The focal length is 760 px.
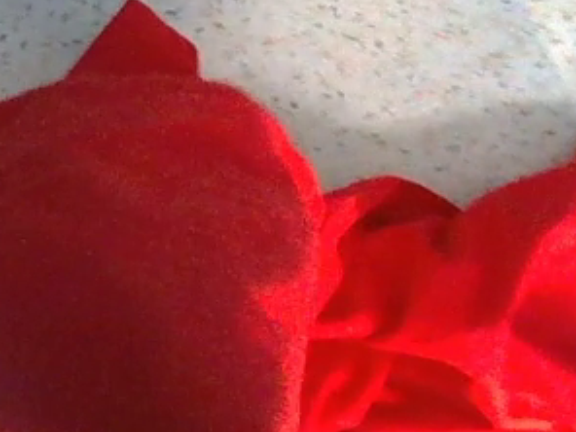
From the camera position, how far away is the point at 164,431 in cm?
8.5

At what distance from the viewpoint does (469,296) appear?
0.852ft

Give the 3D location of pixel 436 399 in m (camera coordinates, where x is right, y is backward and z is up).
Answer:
(0.053, -0.279, -0.066)

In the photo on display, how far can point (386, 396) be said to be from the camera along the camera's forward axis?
27.6 centimetres

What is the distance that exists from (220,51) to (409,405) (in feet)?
0.495

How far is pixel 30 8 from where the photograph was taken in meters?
0.276

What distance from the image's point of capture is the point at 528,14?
0.342 metres

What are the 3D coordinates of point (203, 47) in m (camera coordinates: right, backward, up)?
(-0.033, -0.295, 0.065)

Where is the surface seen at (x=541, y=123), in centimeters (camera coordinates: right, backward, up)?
(10.6, -33.9, 3.9)

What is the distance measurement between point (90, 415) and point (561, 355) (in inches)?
9.41

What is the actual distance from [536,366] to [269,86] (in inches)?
5.72

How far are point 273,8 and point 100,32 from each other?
70mm

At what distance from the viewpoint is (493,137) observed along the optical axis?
33.1 cm

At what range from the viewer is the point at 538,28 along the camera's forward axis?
13.48 inches

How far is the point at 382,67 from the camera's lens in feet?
1.044

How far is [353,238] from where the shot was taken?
0.273 meters

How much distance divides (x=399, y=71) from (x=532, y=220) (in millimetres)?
84

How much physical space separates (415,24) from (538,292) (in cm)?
11.9
